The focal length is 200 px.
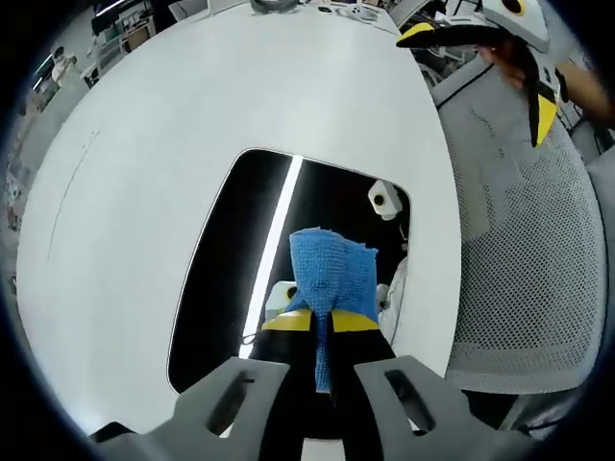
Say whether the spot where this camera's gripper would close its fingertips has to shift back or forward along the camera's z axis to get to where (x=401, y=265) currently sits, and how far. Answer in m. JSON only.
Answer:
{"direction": "forward", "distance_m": 0.030}

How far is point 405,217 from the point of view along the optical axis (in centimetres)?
16.8

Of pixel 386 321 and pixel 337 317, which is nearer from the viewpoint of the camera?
pixel 337 317

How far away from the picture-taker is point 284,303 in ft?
0.439

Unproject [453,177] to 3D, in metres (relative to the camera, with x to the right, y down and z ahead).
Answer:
(0.163, -0.059, 0.197)

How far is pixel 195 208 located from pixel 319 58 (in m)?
0.316

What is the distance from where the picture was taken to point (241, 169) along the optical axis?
167 mm

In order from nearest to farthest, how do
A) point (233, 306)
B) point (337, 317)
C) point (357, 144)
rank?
point (337, 317) < point (233, 306) < point (357, 144)

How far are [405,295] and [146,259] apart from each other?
0.743ft

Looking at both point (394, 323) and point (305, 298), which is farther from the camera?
point (394, 323)

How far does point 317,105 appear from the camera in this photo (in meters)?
0.210

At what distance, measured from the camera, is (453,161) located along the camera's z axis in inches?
8.69

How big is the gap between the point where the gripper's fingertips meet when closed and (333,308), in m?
0.018

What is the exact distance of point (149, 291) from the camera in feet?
0.410

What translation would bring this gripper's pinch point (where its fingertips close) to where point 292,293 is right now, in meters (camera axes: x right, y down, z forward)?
(-0.013, -0.005, 0.011)

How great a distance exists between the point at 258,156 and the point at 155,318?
17.4cm

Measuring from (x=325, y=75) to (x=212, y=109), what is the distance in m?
0.166

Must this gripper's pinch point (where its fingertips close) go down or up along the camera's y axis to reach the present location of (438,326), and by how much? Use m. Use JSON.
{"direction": "down", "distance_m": 0.037}

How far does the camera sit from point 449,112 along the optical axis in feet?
0.781

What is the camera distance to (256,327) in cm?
12.8

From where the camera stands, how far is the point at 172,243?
0.142 meters

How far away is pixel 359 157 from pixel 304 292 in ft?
0.457

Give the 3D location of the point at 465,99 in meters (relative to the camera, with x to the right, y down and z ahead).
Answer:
(0.235, -0.201, 0.206)

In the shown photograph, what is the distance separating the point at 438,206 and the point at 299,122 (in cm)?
17.0

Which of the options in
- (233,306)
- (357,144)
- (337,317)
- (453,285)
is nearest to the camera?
(337,317)

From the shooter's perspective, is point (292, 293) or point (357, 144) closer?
point (292, 293)

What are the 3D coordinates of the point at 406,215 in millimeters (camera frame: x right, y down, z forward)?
(81, -10, 169)
